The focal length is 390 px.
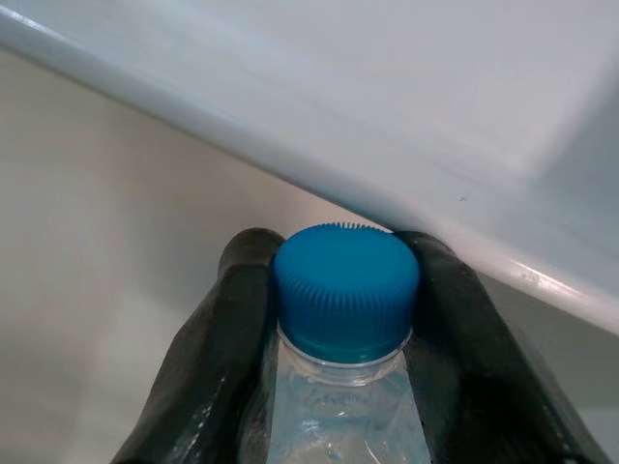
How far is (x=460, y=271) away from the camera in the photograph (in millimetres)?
73

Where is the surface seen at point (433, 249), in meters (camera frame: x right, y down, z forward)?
(0.025, 0.005, 0.080)

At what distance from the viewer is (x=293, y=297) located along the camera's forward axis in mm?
74

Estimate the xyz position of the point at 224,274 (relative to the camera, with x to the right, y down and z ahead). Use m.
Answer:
(-0.016, 0.009, 0.074)

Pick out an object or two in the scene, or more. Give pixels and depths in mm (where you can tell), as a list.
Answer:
- blue cap (345,288): 73 mm
- clear plastic bottle (338,425)

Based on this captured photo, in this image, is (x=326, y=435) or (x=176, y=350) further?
(x=326, y=435)

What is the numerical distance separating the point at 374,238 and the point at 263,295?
0.03 meters

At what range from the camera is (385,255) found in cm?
7.9

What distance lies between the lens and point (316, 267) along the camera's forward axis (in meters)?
0.08

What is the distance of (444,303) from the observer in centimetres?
6.8

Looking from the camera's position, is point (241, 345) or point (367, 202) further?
point (367, 202)

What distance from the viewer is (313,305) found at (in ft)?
0.24

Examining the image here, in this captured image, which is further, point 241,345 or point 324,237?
point 324,237

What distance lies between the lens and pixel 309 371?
3.17 inches

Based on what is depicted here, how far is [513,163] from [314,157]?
0.07 m

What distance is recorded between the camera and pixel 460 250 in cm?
8.7
